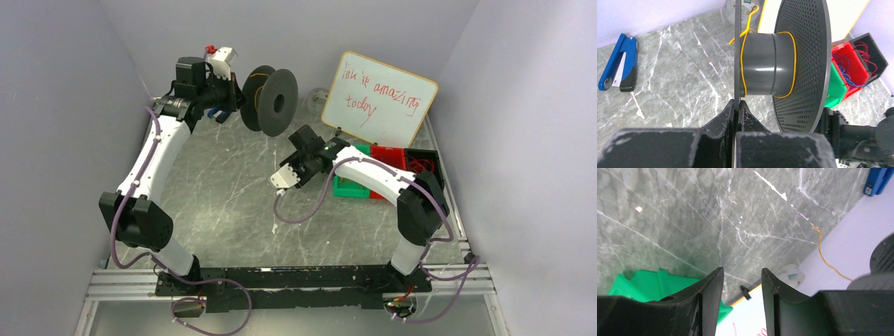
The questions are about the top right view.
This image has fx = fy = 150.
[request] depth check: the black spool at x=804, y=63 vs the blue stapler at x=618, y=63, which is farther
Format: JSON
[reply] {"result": "blue stapler"}
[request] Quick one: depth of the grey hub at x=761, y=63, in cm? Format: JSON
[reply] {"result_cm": 15.9}
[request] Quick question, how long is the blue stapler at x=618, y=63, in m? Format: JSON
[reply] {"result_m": 0.133}
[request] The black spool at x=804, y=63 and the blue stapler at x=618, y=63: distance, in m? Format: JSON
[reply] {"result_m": 0.448}
